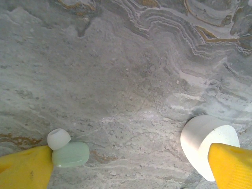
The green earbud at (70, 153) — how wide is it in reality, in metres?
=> 0.019 m
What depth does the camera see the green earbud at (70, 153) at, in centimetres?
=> 9.2 cm
